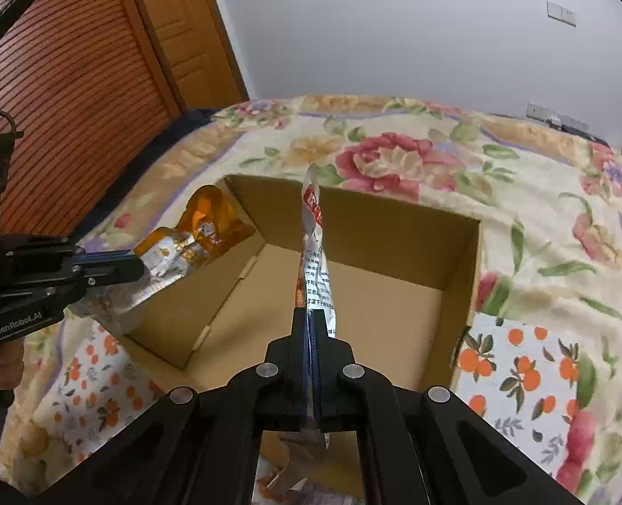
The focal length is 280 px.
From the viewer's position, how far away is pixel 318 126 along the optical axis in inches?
27.72

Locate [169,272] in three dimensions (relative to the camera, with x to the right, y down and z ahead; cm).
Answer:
(-10.0, 1.5, 17.5)

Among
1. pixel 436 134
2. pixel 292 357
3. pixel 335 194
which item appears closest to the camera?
pixel 292 357

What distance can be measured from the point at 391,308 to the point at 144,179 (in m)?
0.635

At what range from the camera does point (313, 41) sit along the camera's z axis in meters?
1.257

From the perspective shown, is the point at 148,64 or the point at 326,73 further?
the point at 326,73

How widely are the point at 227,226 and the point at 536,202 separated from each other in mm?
537

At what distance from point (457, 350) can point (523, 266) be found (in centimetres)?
27.5

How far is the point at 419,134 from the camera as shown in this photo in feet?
1.934

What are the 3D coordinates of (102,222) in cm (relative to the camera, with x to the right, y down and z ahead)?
(-49.7, -6.8, 51.5)

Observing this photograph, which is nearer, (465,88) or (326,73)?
(465,88)

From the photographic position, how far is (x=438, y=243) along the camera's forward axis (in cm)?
25.7

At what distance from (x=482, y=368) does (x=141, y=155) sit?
89.3cm

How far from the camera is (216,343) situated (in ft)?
1.076

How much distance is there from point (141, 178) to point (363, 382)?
28.61 inches

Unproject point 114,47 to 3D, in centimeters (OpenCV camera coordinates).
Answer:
(-57.6, -59.7, 47.3)

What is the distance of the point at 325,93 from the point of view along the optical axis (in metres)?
1.528

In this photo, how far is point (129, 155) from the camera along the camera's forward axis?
2.198 ft

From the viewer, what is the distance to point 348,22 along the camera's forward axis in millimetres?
1086

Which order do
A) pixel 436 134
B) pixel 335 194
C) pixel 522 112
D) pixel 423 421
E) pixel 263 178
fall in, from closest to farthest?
1. pixel 423 421
2. pixel 335 194
3. pixel 263 178
4. pixel 436 134
5. pixel 522 112

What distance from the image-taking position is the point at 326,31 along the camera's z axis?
1172mm

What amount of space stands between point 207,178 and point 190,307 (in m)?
0.389

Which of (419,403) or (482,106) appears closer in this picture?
(419,403)
